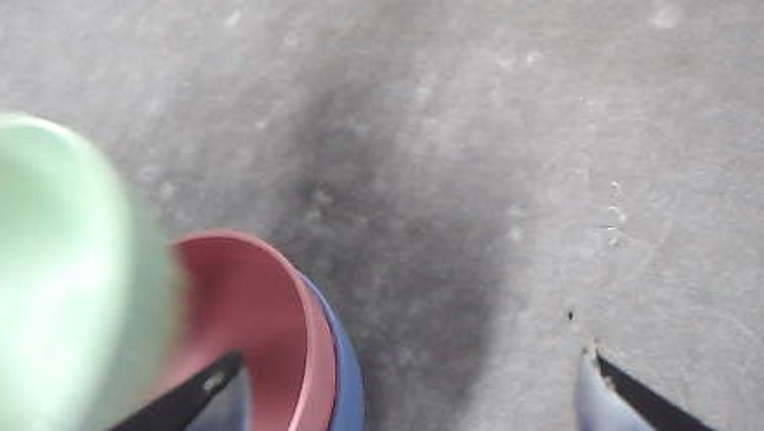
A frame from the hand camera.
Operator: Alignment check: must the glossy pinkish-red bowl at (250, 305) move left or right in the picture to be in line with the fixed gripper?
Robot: right
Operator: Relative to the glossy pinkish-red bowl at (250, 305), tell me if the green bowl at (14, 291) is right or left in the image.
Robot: left
